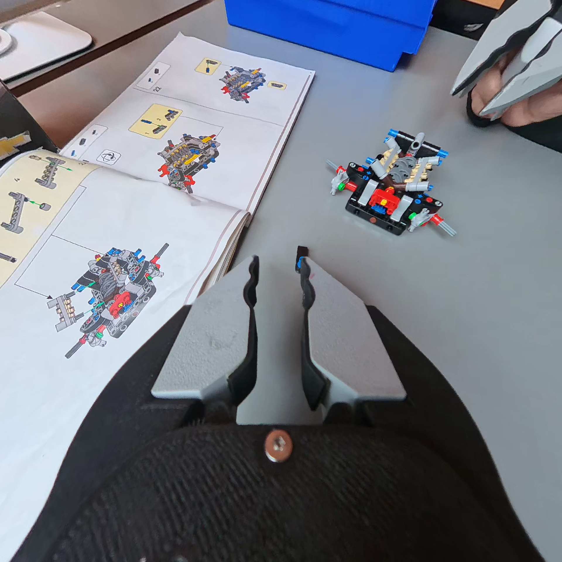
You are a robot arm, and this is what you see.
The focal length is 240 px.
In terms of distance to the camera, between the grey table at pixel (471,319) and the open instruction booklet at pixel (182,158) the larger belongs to the open instruction booklet.
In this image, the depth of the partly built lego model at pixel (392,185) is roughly 0.203 m.
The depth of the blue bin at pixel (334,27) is 0.320 m.
